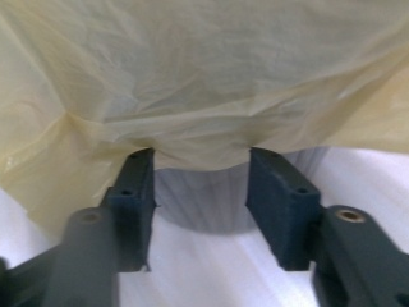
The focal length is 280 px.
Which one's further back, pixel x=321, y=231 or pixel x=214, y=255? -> Pixel x=214, y=255
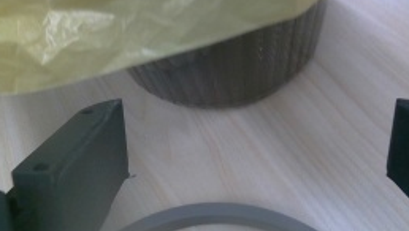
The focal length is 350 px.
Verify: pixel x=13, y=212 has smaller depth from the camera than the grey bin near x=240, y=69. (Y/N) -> Y
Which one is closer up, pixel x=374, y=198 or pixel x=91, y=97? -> Pixel x=374, y=198
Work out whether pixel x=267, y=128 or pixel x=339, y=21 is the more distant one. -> Pixel x=339, y=21
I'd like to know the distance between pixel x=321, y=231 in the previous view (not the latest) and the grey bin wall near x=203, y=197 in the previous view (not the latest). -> 166 millimetres
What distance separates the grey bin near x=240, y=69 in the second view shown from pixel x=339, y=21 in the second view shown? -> 118 millimetres
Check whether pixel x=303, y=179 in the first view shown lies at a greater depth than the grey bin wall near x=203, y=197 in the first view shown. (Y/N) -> N
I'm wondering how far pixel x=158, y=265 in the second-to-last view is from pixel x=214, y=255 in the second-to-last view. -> 43 millimetres
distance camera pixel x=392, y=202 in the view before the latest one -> 221 millimetres
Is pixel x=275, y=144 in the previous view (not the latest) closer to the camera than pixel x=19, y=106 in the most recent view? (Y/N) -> Y
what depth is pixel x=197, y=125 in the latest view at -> 249 millimetres
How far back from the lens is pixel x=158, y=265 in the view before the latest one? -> 213 millimetres
